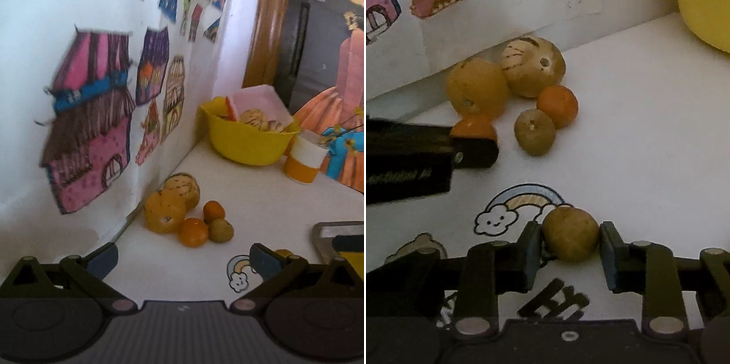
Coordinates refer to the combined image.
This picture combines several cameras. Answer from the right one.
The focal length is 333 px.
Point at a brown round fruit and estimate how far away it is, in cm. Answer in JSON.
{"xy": [571, 233], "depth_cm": 13.5}
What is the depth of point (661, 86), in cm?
27.1
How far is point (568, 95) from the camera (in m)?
0.230
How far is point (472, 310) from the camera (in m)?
0.061
